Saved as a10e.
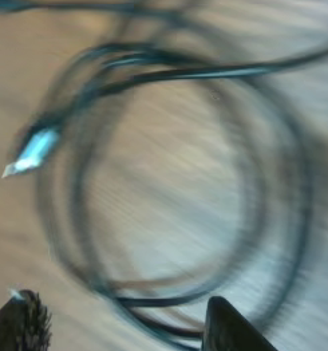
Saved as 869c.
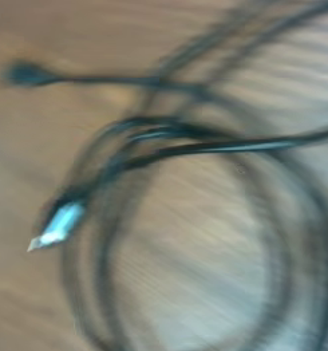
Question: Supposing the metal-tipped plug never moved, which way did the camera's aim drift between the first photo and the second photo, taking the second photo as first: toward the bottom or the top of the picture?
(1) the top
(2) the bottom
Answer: 2

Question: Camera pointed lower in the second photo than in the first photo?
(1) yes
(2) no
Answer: 2

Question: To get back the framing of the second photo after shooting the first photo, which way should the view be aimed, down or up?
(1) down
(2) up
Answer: 2

